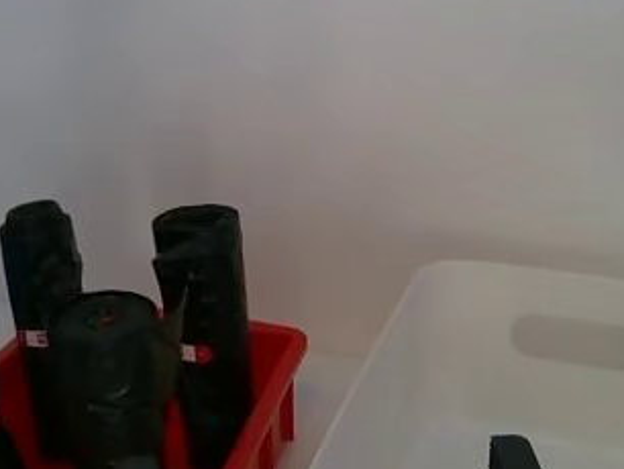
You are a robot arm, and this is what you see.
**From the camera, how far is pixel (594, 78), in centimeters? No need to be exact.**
Around 49 centimeters.

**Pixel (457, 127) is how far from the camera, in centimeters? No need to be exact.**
Around 53 centimeters.

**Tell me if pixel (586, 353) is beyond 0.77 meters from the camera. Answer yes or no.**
No.

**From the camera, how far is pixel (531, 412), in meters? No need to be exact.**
Around 0.51 meters.

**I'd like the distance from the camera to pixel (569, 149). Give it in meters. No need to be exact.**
Around 0.51 meters.

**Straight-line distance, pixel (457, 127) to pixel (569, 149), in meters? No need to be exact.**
Around 0.07 meters.

